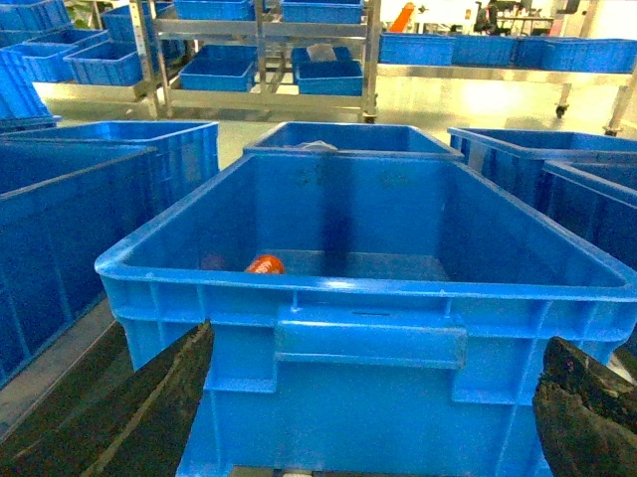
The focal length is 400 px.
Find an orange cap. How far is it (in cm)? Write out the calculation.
Location: (266, 264)
Edge pixels: (250, 264), (283, 264)
Apparent size = 283 - 250 = 33 px
Physical size ≈ 4.3 cm
Distance = focal length × physical size / apparent size = 400 × 4.3 / 33 = 52.1 cm
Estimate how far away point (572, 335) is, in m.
0.222
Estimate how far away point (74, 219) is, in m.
0.442
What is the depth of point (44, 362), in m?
0.360
